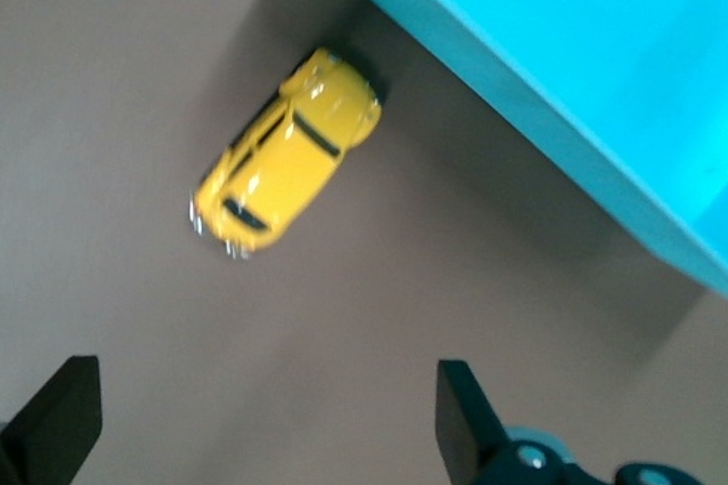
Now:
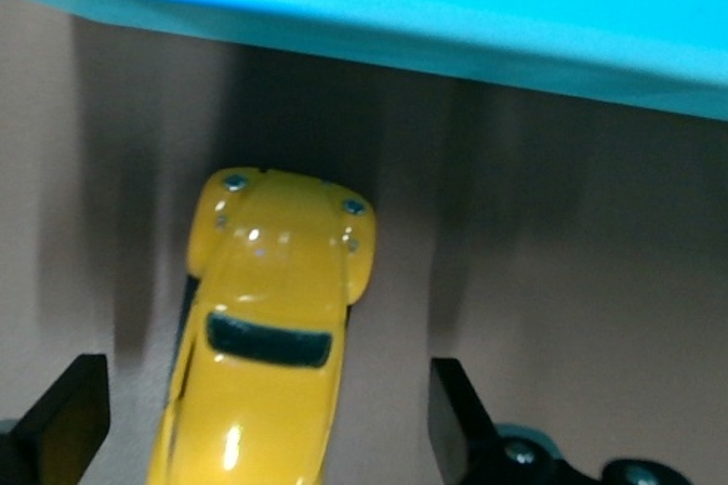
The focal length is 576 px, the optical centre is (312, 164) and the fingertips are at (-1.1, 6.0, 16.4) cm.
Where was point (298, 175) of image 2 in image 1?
[358, 72]
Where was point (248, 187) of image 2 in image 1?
[337, 64]
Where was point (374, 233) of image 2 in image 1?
[379, 118]
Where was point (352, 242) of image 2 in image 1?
[369, 115]
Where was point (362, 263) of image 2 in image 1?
[367, 127]
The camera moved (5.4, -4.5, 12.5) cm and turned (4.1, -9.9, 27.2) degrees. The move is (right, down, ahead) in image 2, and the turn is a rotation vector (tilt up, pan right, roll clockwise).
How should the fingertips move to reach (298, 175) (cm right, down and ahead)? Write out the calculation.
In image 1: (358, 72)
Lens distortion: small
Without the rotation = (358, 72) rotated by (-4.1, 9.9, -27.2) degrees = (417, 77)
Shift in x = 417 - 298 = 119 px
Pixels from centre = 417 - 312 = 105 px
Depth = (focal length × move right - pixels from centre × move ahead) / shift = (576 × 5.4 - 105 × 12.5) / 119 = (3110.4 - 1312.5) / 119 = 1797.9 / 119 = 15.1 cm
Right of the camera = (x - centre x) × depth / focal length = (298 - 312) × 15.1 / 576 = -0.4 cm
Down from the camera = (y - centre y) × depth / focal length = (175 - 164) × 15.1 / 576 = 0.3 cm
From the fingertips = (right, down, depth) - fingertips = (-0.4, 0.3, 15.1) - (-1.1, 6.0, 16.4) = (0.7, -5.7, -1.3) cm
Would the fingertips close on that exact spot? no
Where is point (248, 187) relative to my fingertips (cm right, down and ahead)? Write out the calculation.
In image 1: (337, 64)
Lens distortion: small
Without the rotation = (337, 64) rotated by (-4.1, 9.9, -27.2) degrees = (394, 80)
Shift in x = 394 - 248 = 146 px
Pixels from centre = 394 - 312 = 82 px
Depth = (focal length × move right - pixels from centre × move ahead) / shift = (576 × 5.4 - 82 × 12.5) / 146 = (3110.4 - 1025) / 146 = 2085.4 / 146 = 14.3 cm
Right of the camera = (x - centre x) × depth / focal length = (248 - 312) × 14.3 / 576 = -1.6 cm
Down from the camera = (y - centre y) × depth / focal length = (187 - 164) × 14.3 / 576 = 0.6 cm
From the fingertips = (right, down, depth) - fingertips = (-1.6, 0.6, 14.3) - (-1.1, 6.0, 16.4) = (-0.5, -5.4, -2.1) cm
Would the fingertips close on that exact spot? no
